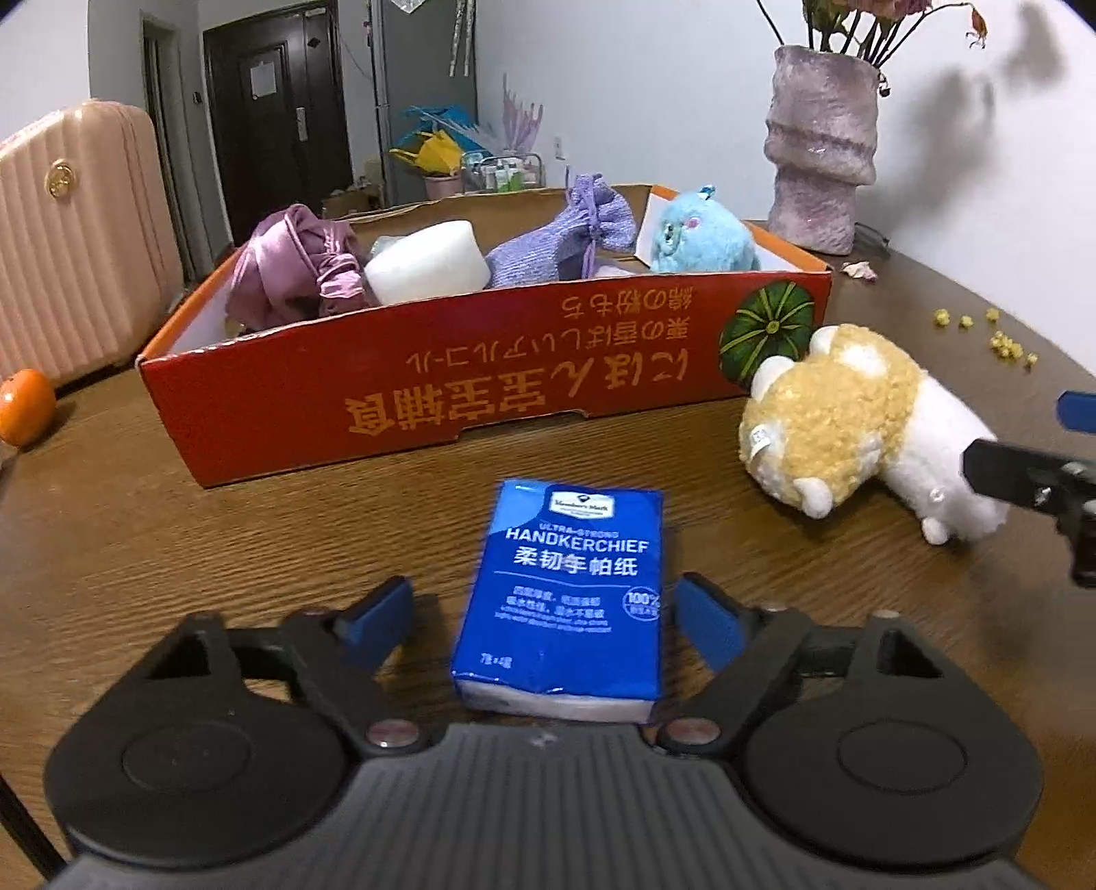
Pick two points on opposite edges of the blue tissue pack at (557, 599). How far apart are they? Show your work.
True size ≈ 5.1 cm
Endpoints: (472, 592), (660, 609)
Size in the image = sqrt((660 - 472)^2 + (609 - 592)^2) = 189 px
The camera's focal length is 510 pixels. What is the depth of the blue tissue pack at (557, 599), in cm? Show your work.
Distance from the camera = focal length * true size / size in the image = 510 * 5.1 / 189 = 13.8 cm
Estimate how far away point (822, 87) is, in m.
0.366
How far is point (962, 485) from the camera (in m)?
0.150
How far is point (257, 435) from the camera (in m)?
0.198
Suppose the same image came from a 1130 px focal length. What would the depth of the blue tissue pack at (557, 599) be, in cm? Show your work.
Distance from the camera = focal length * true size / size in the image = 1130 * 5.1 / 189 = 30.5 cm
